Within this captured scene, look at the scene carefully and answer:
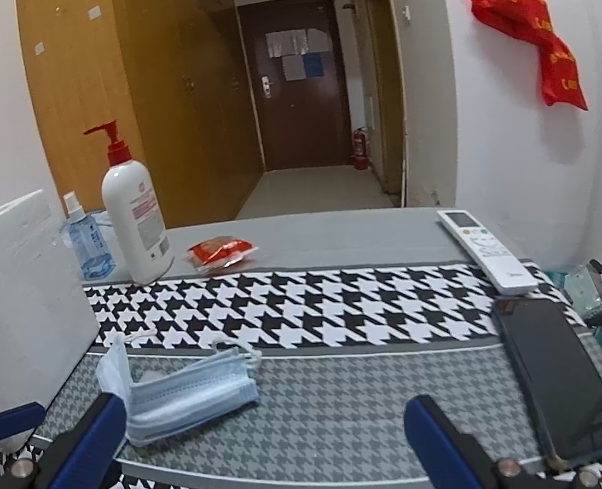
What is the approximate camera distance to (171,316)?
0.311m

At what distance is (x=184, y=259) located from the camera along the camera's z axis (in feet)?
1.380

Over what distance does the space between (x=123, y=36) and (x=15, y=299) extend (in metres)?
1.444

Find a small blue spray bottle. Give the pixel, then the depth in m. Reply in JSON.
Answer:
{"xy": [86, 241], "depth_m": 0.391}

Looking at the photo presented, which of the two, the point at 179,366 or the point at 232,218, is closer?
the point at 179,366

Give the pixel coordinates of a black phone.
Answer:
(557, 375)

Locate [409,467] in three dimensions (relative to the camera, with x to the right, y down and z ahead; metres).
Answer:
(0.067, 0.124, 0.155)

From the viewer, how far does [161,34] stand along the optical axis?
57.50 inches

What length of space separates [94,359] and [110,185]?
18.6 cm

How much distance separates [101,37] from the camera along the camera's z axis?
3.504 feet

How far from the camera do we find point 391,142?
259.2 centimetres

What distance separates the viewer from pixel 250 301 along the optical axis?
0.321m

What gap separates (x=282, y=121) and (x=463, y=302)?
3685 mm

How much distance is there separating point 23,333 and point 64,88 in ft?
5.064

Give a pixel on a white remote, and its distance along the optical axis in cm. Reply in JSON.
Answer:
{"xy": [486, 250], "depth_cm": 32.9}

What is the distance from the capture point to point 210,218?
211.3cm

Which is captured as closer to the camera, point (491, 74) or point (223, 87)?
point (491, 74)

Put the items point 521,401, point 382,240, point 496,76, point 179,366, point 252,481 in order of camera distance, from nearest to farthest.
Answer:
point 252,481, point 521,401, point 179,366, point 382,240, point 496,76

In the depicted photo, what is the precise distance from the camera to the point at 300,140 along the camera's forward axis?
3.736 m

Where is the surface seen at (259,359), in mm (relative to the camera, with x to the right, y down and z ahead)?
(-31, 87, 243)
